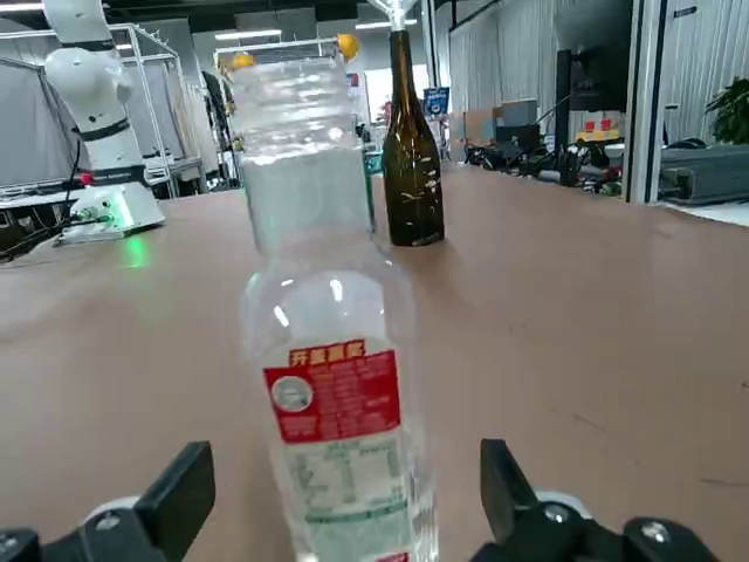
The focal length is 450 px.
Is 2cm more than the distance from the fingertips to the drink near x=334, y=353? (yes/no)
No

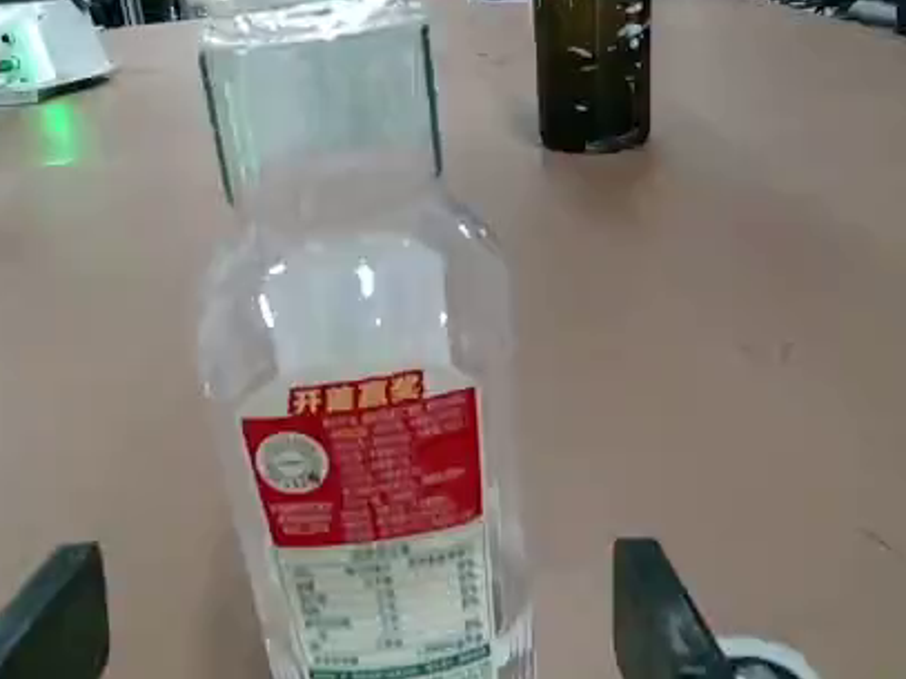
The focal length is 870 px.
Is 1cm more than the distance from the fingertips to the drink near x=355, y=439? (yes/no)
No

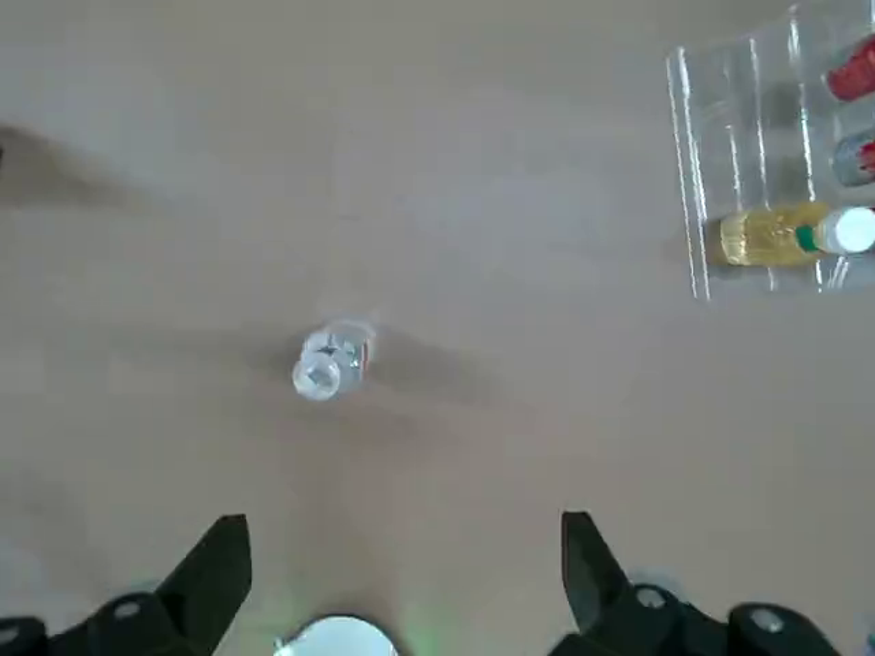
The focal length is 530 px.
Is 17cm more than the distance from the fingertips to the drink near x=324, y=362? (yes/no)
No

